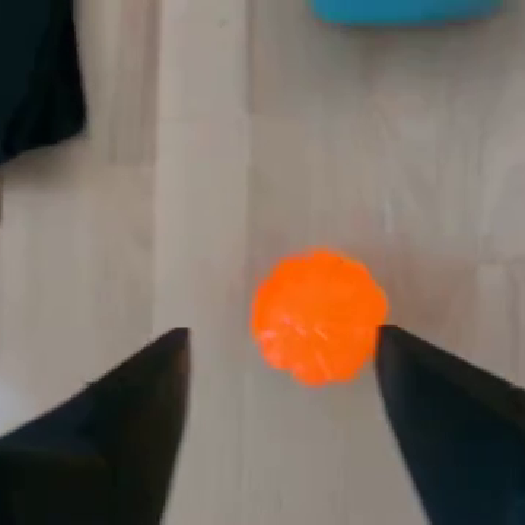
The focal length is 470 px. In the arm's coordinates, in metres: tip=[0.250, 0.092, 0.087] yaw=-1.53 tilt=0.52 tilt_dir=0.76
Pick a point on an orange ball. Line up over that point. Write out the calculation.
Orange ball: at (320, 317)
Going straight down, the gripper lands at: (328, 322)
Gap right in the picture ≈ -0.003 m
Gap up in the picture ≈ 0.002 m
Picture right, in the arm's axes = (cos(yaw), sin(yaw)) = (cos(-1.53), sin(-1.53)) = (0.041, -0.999)
Picture up, in the arm's axes = (-sin(yaw), cos(yaw)) = (0.999, 0.041)
Move = gap right × picture right + gap up × picture up = -0.003 × (0.041, -0.999) + 0.002 × (0.999, 0.041) = (0.002, 0.003) m
New position = tip + move = (0.250, 0.092) + (0.002, 0.003) = (0.252, 0.095) m
Distance to move = √(0.002² + 0.003²) = 0.004 m
Lined up already (within 0.02 m)? 0.004 < 0.02, so yes
